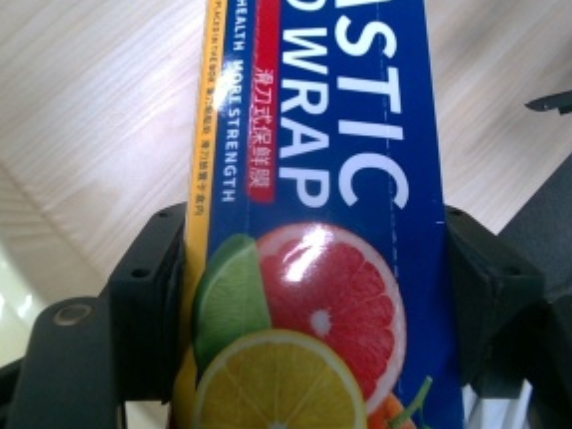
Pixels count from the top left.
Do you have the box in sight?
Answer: Yes
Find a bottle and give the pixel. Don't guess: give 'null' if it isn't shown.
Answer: null
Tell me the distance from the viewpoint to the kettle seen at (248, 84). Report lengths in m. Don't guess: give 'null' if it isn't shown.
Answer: null
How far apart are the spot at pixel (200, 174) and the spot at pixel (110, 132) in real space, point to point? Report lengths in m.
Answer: 0.246
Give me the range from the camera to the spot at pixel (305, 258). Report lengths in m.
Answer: 0.083
